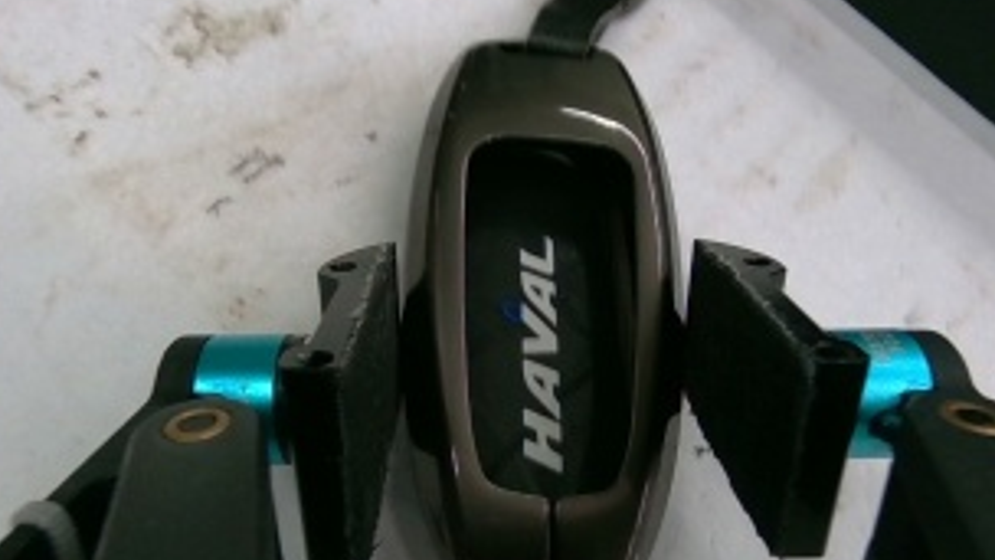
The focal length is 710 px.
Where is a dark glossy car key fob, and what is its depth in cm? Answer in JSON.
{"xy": [541, 316], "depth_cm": 9.7}
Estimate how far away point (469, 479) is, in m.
0.088
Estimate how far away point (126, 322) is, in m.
0.112
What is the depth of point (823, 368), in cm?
7.1
